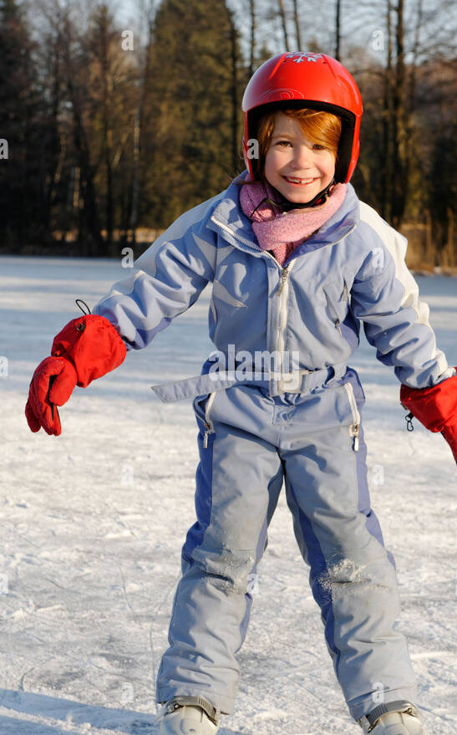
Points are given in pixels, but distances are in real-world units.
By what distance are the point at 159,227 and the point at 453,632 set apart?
3190cm

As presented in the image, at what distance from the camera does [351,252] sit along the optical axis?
216 cm

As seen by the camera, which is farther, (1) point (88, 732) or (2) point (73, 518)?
(2) point (73, 518)

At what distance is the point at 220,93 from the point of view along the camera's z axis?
87.6 feet

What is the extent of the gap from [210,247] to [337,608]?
78 cm

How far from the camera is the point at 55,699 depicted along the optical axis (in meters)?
2.46

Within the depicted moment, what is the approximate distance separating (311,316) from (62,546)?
68.2 inches

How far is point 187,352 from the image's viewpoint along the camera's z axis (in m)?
8.54

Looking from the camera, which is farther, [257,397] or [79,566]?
[79,566]

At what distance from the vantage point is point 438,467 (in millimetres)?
4895

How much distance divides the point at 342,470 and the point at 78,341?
1.91 ft

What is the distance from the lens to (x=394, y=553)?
3.58m

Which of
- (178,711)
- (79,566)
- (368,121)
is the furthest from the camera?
(368,121)

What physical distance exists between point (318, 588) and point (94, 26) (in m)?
31.5

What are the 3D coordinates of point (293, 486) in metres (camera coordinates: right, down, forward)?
(0.13, 0.24, 2.20)

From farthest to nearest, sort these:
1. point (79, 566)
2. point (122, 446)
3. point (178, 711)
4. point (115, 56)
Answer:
point (115, 56) → point (122, 446) → point (79, 566) → point (178, 711)

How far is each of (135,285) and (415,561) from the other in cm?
165

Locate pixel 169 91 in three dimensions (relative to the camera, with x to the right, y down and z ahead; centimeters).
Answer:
(-149, -694, 2770)

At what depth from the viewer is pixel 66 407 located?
627 cm

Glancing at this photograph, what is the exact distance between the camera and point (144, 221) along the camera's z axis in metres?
33.8

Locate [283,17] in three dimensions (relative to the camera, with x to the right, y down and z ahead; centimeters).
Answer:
(125, -789, 2479)

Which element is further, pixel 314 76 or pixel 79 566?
pixel 79 566

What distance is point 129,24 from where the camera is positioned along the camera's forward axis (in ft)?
100
